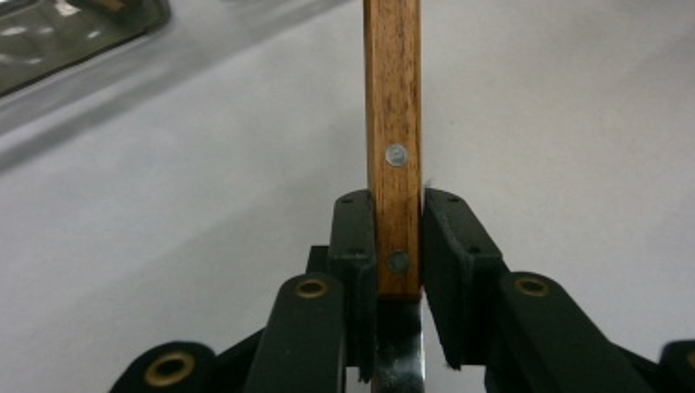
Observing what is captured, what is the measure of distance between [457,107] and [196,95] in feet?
0.35

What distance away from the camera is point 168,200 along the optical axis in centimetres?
13.9

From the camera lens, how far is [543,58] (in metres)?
0.19

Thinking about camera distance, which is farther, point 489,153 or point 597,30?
point 597,30

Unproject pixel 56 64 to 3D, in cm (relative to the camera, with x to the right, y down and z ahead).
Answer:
(-10.0, -4.6, 14.2)

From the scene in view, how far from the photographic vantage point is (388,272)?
88 millimetres

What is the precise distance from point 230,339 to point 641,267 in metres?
0.16

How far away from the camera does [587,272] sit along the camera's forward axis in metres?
0.15

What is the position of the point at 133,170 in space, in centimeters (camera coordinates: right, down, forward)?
(-7.3, -0.9, 14.0)

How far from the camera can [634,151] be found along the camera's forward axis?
0.587 feet

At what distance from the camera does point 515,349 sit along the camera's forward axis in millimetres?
60

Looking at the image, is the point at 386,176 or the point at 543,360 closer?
the point at 543,360

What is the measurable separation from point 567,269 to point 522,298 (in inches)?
4.13

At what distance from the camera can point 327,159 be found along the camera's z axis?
15.4cm

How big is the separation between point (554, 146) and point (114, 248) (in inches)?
6.85

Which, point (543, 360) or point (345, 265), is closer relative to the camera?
point (543, 360)

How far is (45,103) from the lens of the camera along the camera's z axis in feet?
0.47
